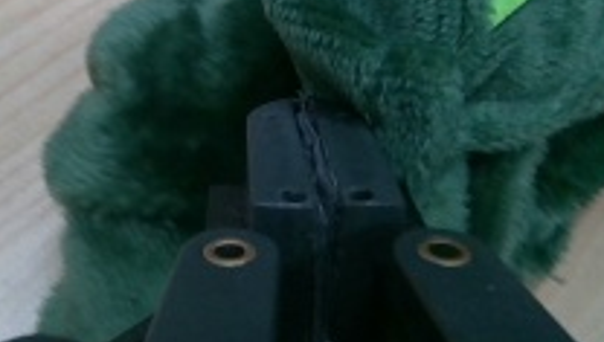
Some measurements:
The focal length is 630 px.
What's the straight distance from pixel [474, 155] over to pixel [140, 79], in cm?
6.0cm
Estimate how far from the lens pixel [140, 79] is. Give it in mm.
113mm
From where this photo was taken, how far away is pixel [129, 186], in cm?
10.3cm
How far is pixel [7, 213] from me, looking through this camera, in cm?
15.8cm
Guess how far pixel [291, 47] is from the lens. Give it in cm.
9.3cm
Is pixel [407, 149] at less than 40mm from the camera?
nope
